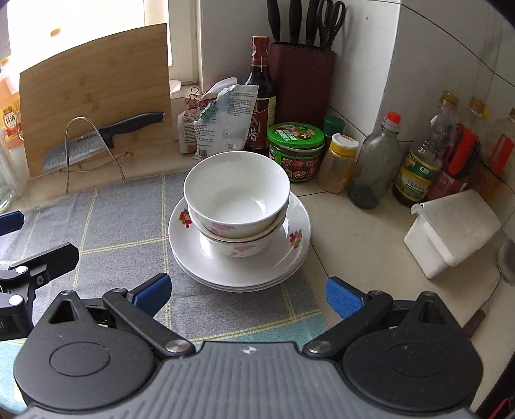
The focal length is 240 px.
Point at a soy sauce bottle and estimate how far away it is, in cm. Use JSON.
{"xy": [259, 93], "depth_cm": 38.5}
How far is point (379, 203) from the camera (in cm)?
38.5
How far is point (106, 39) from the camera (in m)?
0.29
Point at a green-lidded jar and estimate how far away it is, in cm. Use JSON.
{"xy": [294, 151], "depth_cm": 37.8}
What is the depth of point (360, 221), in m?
0.37
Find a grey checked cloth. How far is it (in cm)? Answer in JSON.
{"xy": [122, 226], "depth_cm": 34.9}
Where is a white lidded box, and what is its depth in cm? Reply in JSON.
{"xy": [451, 229], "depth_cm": 25.9}
